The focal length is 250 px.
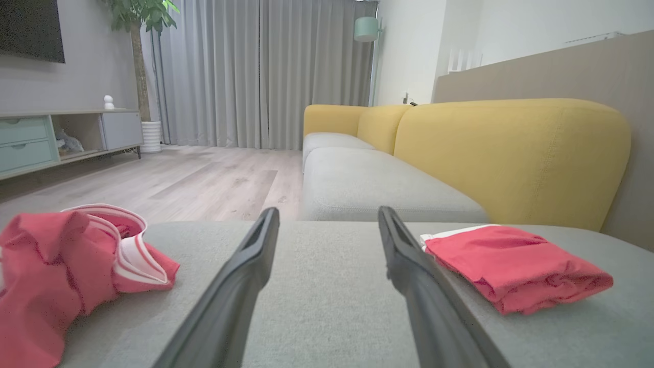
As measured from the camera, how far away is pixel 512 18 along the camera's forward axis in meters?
1.44

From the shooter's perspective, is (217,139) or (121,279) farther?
(217,139)

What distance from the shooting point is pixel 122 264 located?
24.9 cm

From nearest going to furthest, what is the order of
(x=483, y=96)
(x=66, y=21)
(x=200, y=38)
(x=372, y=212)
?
(x=372, y=212) < (x=483, y=96) < (x=66, y=21) < (x=200, y=38)

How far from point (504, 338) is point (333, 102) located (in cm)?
372.4

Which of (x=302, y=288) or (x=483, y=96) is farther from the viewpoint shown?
(x=483, y=96)

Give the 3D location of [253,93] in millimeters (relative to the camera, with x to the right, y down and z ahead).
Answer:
(-1047, -1441, 3506)

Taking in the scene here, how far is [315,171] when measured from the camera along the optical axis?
42.79 inches

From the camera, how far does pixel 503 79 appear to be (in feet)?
3.91

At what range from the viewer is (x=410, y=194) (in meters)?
0.79

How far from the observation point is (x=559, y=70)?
91.1 cm

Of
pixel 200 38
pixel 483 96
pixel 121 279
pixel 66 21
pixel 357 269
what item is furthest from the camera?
pixel 200 38

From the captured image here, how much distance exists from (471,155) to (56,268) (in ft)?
3.57

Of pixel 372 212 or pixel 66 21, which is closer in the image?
pixel 372 212

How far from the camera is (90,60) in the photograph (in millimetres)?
2254

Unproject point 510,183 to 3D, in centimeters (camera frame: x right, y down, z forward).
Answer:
(56.2, -3.7, 75.5)

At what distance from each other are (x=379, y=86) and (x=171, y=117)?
9.496 feet

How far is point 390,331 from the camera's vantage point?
0.25 metres

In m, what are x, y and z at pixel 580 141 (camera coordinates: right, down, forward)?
(0.674, -0.142, 0.633)

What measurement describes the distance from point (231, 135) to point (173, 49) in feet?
4.34

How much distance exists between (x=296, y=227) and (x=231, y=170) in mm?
2068

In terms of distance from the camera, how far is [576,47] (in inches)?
33.27

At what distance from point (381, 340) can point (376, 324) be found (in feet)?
0.06
